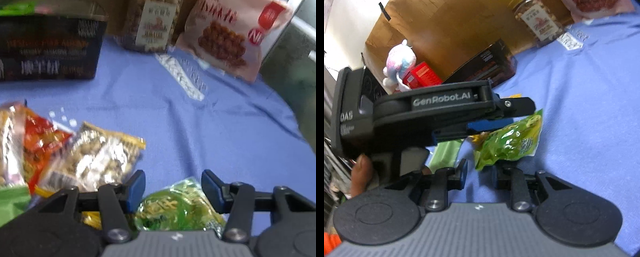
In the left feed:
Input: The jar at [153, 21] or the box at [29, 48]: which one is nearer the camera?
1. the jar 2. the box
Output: 2
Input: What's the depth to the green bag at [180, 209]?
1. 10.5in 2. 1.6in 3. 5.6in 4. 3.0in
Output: 3
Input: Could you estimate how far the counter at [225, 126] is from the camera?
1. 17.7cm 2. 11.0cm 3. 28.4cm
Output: 3
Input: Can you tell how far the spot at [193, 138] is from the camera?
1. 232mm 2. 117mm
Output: 1
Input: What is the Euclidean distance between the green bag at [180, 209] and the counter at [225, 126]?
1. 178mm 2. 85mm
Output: 1
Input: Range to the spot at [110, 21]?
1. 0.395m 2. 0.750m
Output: 1
